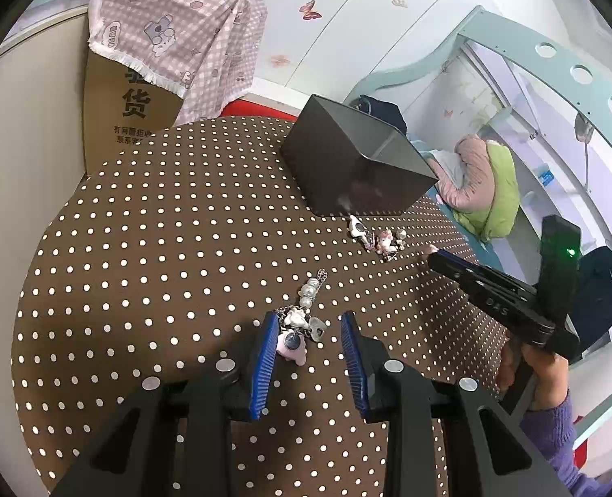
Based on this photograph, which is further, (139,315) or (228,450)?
(139,315)

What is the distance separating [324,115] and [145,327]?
19.7 cm

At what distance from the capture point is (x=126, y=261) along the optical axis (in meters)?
0.115

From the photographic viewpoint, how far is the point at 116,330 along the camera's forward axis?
0.307 feet

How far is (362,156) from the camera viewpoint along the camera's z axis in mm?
168

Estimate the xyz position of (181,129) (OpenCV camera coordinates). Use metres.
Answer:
(-0.114, -0.110, 0.192)

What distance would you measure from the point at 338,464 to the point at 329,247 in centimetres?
15.8

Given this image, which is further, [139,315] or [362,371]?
[139,315]

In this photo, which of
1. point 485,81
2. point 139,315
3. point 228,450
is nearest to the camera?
point 228,450

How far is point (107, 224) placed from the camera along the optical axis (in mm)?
117

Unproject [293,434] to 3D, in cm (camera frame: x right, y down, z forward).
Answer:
(-0.8, 9.9, 10.8)

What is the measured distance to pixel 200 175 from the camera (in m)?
0.176

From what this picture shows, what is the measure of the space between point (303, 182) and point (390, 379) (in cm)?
18.5

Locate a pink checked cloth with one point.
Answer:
(180, 37)

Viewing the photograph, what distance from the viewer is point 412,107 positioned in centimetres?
146.5

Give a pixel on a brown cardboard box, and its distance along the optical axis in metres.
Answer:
(126, 106), 0.551 metres

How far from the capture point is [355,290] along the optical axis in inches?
7.44

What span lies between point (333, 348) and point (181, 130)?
222 mm

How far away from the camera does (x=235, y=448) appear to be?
0.297ft
